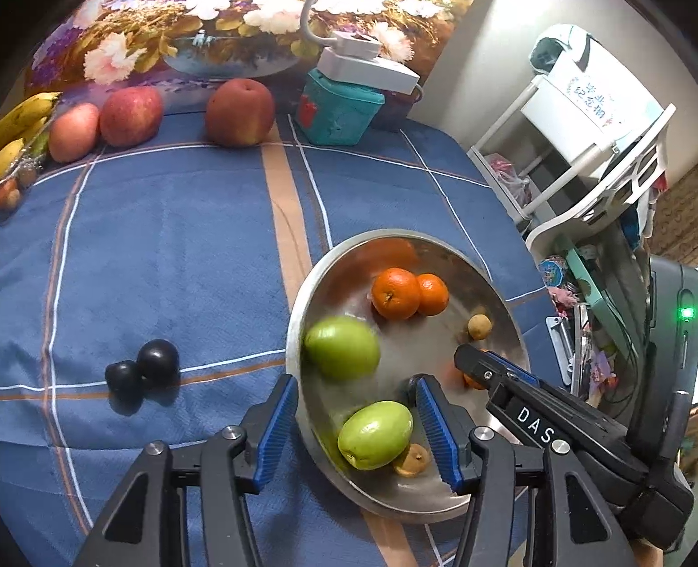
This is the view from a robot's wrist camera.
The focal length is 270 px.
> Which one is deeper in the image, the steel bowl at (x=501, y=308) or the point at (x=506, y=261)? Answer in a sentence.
Of the point at (x=506, y=261) and the steel bowl at (x=501, y=308), the one with the larger depth is the point at (x=506, y=261).
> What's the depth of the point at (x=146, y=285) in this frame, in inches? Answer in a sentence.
The point at (x=146, y=285) sits 6.0 inches from the camera.
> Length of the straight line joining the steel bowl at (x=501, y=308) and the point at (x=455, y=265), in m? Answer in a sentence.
The vector from the steel bowl at (x=501, y=308) to the point at (x=455, y=265) has a length of 0.067 meters.
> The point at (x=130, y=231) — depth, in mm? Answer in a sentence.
Looking through the camera, the point at (x=130, y=231) is about 161 millimeters away.
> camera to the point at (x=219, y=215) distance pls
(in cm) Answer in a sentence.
The distance from the camera to the point at (x=219, y=215) is 19.8 centimeters.
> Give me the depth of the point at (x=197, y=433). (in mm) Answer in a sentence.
The point at (x=197, y=433) has a depth from the camera of 127 millimeters.
